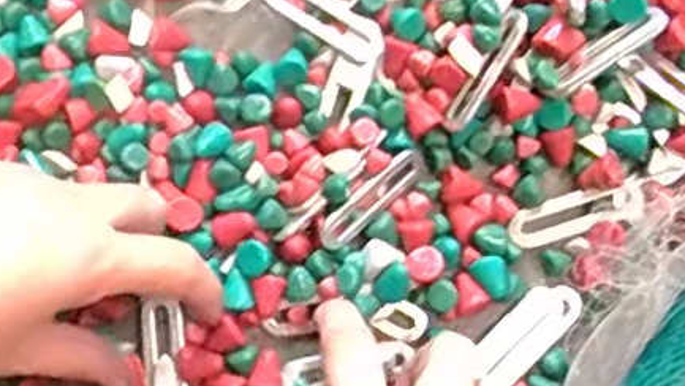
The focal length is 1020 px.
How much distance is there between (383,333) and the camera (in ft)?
1.345

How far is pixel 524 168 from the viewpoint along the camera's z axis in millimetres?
415

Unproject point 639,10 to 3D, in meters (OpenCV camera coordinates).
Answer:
(0.117, -0.072, 0.397)

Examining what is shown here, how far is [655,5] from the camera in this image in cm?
39.8

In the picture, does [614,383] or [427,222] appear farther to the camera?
[427,222]

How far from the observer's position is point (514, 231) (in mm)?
416

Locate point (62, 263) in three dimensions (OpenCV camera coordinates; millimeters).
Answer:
(-91, 23, 331)

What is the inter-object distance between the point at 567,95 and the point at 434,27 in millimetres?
61

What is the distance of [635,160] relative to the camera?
410 millimetres

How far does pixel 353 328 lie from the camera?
1.221 ft

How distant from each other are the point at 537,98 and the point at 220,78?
129mm

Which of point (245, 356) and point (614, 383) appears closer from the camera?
point (614, 383)

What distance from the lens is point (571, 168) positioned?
1.369ft

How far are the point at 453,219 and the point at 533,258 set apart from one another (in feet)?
0.123

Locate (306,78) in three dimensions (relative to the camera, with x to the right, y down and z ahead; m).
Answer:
(-0.015, -0.048, 0.420)

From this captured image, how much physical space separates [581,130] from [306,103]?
0.114 metres

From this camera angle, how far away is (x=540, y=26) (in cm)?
40.4

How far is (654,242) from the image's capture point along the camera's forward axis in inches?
15.87

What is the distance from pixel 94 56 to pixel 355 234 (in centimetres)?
13.2
